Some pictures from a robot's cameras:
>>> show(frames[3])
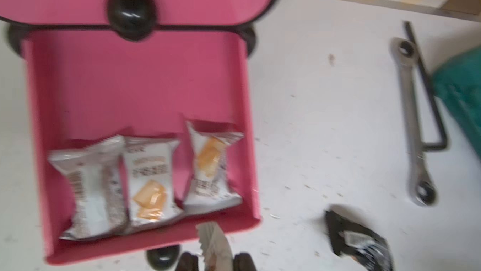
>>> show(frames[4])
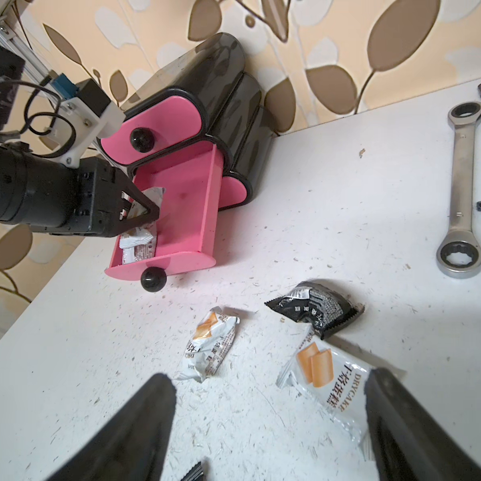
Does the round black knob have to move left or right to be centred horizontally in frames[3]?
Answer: right
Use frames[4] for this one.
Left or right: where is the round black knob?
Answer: left
